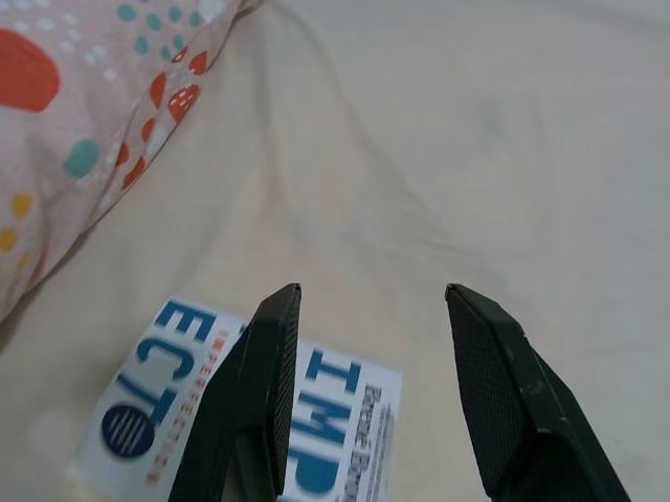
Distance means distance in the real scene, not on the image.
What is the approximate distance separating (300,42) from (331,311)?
357 millimetres

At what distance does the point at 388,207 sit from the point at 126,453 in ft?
0.95

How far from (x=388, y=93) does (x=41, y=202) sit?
37.6 centimetres

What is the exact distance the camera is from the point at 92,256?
34.3 cm

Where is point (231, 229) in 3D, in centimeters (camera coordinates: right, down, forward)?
(-9.3, -1.4, 37.6)

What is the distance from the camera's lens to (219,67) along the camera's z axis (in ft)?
1.58

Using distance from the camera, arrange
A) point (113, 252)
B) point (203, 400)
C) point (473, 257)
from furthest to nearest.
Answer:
1. point (473, 257)
2. point (113, 252)
3. point (203, 400)

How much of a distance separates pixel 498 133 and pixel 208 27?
1.120ft

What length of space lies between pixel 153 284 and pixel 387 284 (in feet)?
0.63

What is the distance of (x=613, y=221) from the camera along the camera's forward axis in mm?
459

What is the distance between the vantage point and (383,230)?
399 mm

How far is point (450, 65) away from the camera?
56.2cm

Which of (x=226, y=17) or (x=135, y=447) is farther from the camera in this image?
(x=226, y=17)

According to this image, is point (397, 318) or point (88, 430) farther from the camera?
point (397, 318)

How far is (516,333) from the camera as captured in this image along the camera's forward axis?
0.273 feet

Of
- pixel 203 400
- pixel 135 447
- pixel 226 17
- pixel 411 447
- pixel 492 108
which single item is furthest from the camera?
pixel 492 108

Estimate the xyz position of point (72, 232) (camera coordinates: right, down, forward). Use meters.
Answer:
(-0.196, -0.009, 0.315)

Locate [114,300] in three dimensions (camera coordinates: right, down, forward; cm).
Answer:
(-17.2, 4.3, 32.9)

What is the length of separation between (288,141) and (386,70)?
184 millimetres

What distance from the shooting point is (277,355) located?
78mm

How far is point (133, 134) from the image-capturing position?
34.8 centimetres

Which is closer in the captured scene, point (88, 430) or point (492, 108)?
point (88, 430)

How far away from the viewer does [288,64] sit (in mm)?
500
